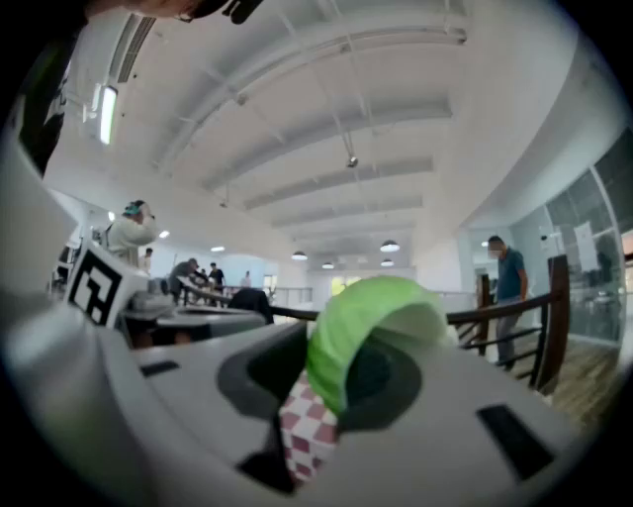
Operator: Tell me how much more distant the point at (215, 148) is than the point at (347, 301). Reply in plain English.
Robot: From the camera, the point at (215, 148) is more distant than the point at (347, 301) by 218 cm.
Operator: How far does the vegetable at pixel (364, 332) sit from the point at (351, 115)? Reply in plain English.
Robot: The distance from the point at (351, 115) to the vegetable at pixel (364, 332) is 292 cm.
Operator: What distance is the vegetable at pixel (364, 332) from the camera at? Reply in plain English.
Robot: The camera depth at the vegetable at pixel (364, 332) is 7 cm.
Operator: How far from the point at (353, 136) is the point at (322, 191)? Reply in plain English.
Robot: The distance from the point at (322, 191) to the point at (353, 136) is 176 cm.
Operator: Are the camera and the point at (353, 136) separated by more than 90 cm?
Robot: Yes.
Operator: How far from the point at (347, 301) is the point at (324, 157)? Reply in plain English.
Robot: The 3D distance between the point at (324, 157) and the point at (347, 301) comes to 337 cm.
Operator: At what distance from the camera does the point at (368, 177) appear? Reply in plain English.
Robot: The camera is separated from the point at (368, 177) by 316 cm.
